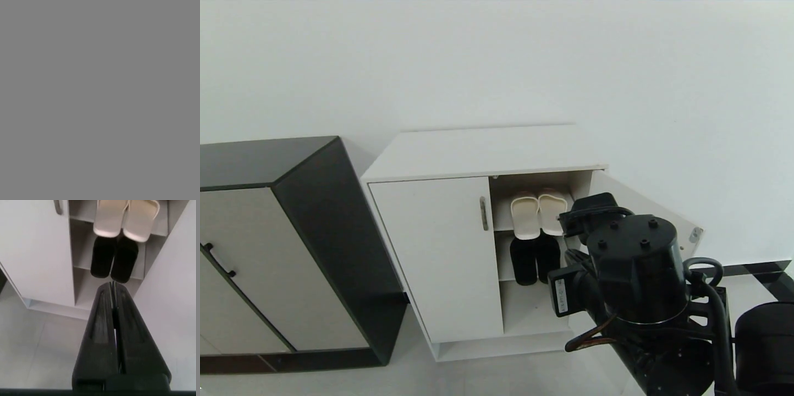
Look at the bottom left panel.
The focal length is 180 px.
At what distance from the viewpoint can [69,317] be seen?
1020mm

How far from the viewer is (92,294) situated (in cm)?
92.4

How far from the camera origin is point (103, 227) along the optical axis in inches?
19.21

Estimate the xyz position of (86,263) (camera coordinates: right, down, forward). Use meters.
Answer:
(-0.048, -0.142, 0.732)

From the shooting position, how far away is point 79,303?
914mm

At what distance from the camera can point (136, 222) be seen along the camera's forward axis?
0.499 meters

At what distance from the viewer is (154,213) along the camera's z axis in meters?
0.513

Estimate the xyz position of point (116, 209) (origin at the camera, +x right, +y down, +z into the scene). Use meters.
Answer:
(0.055, -0.260, 0.518)

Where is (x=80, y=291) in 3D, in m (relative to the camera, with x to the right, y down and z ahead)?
(-0.089, -0.033, 0.935)

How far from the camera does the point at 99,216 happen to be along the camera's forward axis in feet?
1.661

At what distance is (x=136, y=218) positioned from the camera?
505mm

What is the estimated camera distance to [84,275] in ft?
3.162
